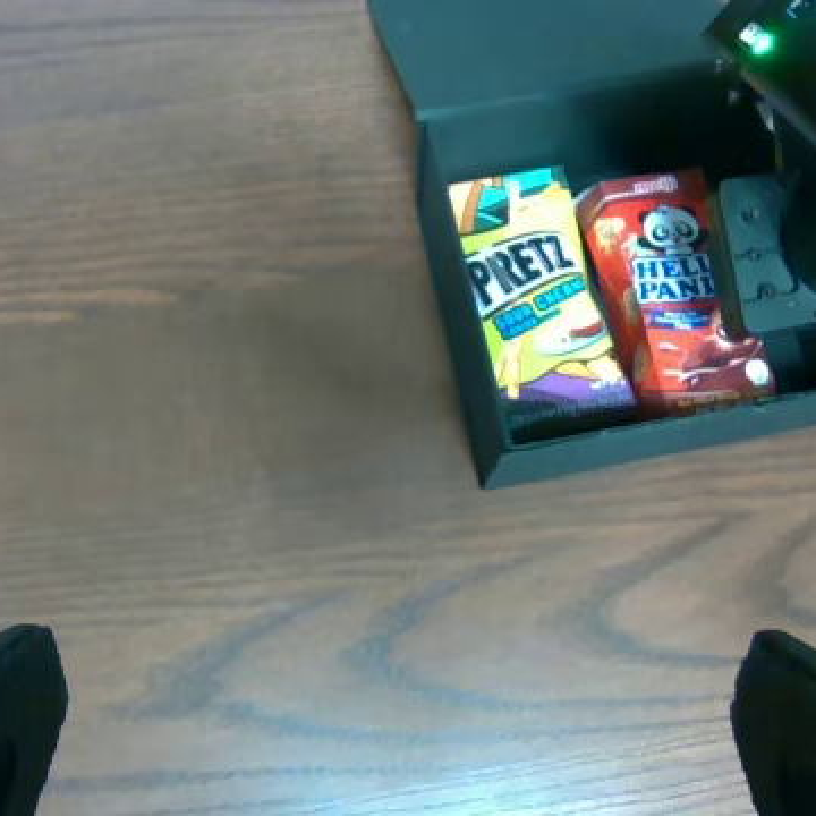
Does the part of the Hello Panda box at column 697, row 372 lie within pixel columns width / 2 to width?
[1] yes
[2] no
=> [1] yes
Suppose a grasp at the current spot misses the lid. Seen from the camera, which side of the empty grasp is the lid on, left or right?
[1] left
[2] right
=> [2] right
